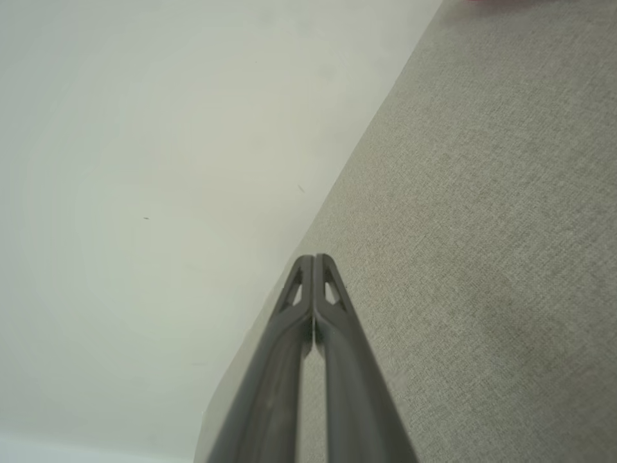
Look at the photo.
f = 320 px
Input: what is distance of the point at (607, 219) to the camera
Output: 12.5 centimeters
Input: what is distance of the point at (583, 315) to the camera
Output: 12.4 centimeters
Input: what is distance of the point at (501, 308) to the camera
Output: 15.6 centimeters
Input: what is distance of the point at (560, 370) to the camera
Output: 12.8 centimeters
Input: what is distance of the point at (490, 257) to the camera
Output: 17.2 centimeters
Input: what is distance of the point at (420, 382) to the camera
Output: 18.7 centimeters
